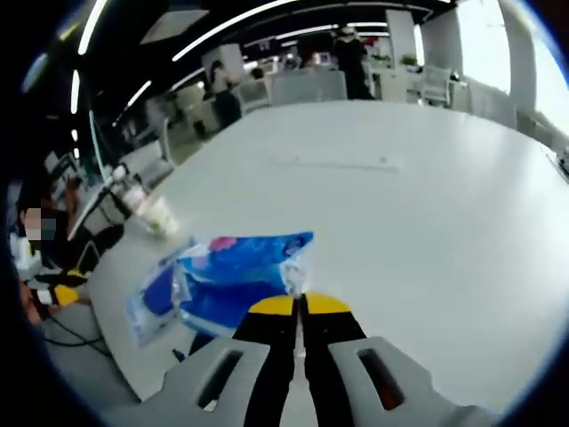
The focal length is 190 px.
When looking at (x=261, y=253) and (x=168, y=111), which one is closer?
(x=261, y=253)

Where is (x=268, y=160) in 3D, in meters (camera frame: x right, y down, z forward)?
(-0.059, -0.119, 0.454)

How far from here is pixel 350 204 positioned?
0.944 feet

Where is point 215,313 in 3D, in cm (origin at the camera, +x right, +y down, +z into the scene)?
(-6.4, 8.7, 13.0)

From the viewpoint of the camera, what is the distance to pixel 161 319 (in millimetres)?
189

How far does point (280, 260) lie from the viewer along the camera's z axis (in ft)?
0.459

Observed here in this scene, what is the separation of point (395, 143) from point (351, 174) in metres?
0.177

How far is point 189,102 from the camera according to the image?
3389 mm

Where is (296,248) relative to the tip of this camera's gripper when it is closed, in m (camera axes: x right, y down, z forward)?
(-0.008, -0.024, 0.017)

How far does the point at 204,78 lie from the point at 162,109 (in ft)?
4.302

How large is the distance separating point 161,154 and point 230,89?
1997mm

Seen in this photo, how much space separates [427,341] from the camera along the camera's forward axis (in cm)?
12.0

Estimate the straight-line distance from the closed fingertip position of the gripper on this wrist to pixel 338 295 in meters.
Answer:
0.085

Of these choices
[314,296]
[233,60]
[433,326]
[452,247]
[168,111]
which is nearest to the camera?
[314,296]

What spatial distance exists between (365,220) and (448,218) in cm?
13.9

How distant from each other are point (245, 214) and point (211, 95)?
405.0 cm

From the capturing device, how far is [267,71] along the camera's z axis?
2421 mm

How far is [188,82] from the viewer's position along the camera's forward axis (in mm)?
3094

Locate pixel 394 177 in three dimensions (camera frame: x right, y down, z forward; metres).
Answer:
(0.186, -0.058, 0.308)

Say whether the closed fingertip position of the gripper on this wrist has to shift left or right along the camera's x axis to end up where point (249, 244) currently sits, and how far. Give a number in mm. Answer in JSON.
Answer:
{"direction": "left", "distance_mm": 50}

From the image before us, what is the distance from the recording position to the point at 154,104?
3.092 meters

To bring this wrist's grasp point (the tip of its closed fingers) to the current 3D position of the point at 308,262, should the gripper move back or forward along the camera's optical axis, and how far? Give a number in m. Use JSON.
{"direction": "forward", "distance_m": 0.102}

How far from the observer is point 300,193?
334 millimetres

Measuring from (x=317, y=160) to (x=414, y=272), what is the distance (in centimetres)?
30.0

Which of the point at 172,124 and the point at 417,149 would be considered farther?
the point at 172,124

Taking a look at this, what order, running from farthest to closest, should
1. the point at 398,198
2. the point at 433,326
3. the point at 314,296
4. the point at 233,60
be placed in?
the point at 233,60
the point at 398,198
the point at 433,326
the point at 314,296

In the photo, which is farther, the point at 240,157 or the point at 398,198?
the point at 240,157
